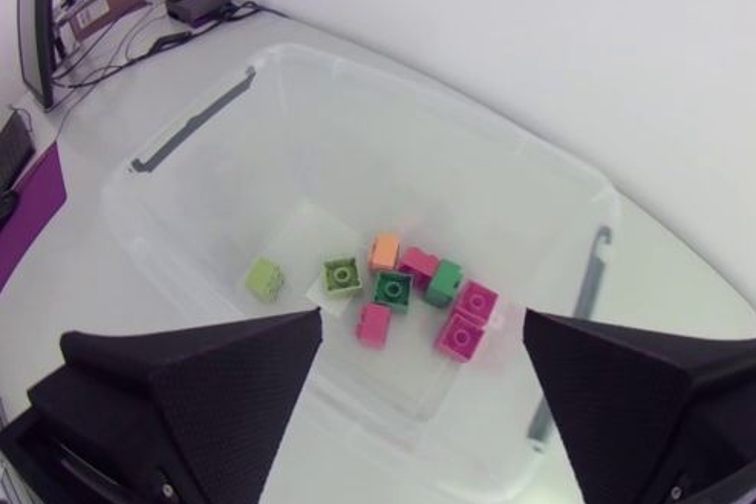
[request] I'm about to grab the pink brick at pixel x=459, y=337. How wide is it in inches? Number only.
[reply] 1.3
